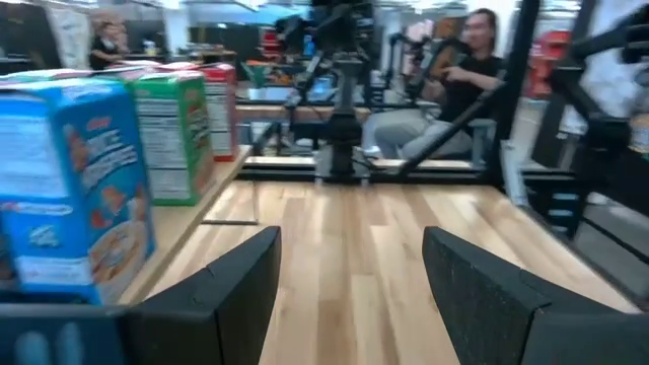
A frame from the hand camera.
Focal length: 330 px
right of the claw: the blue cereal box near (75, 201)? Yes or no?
No.
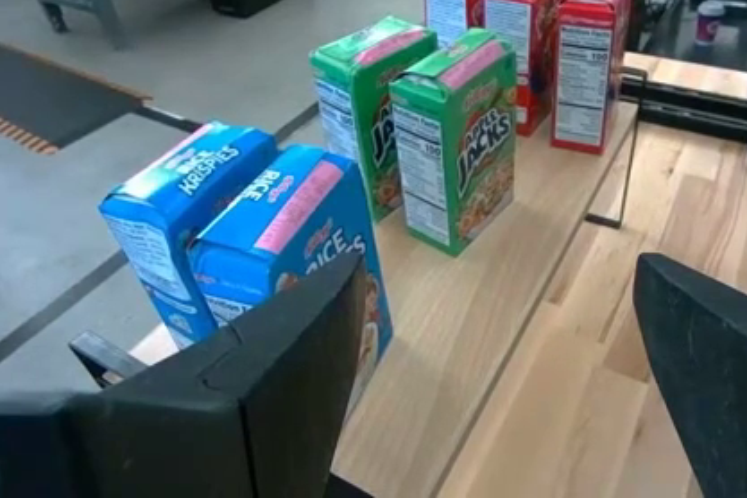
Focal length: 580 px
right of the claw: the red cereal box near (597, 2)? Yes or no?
Yes.
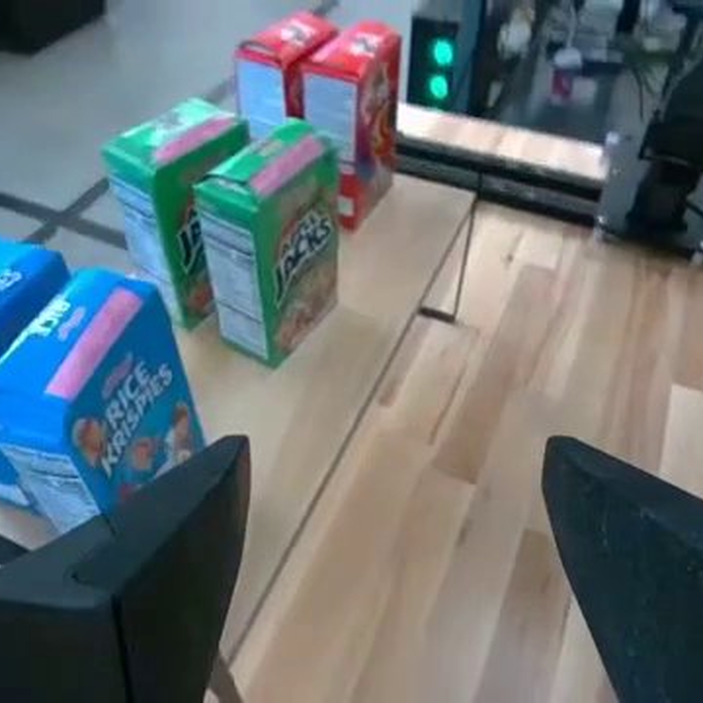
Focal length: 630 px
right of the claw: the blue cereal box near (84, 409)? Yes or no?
No.
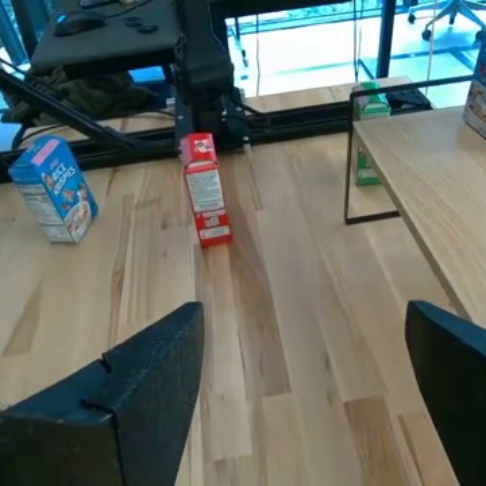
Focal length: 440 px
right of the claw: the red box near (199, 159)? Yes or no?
No.
